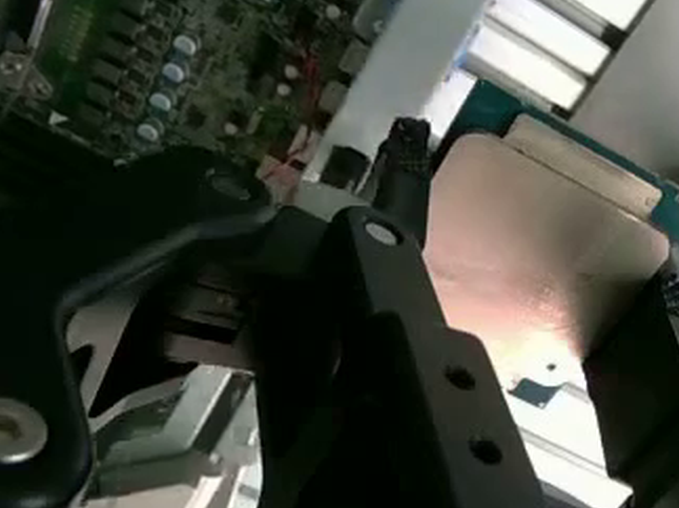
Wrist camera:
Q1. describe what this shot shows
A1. A close-up wrist view of dark gripper fingers beside a shiny, flat metal-topped piece with a teal edge, with electronics in the background.

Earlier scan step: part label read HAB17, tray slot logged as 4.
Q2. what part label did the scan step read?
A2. The scan step read the part label as HAB17.

Q3. distance camera the spot at (440, 425)
Report lengths in millimetres.
A3. 77 millimetres

Q4. Let me know the depth of the spot at (297, 162). Report lengths in millimetres.
A4. 330 millimetres

Q5. distance camera the spot at (93, 135)
Report lengths in millimetres.
A5. 367 millimetres

Q6. Please tell me whether the spot at (404, 309) or the cpu near (541, 276) is farther from the camera.
A6. The cpu near (541, 276)

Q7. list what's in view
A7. Dark gripper parts, a shiny metal plate with a teal edge, a circuit board, and some white and silver structures.

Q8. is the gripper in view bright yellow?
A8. No, it's black.

